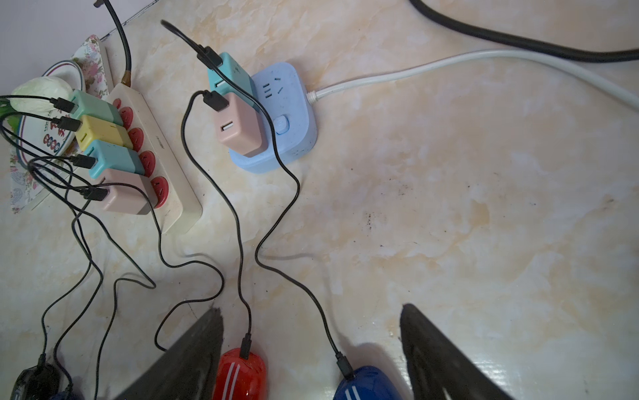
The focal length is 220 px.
Starting at the gripper's fingertips, how far do you go along each camera axis (x right, y down, z forward) to get to the white power strip? Answer in inches as x, y, z. Answer: (-6.9, -1.9, 6.9)
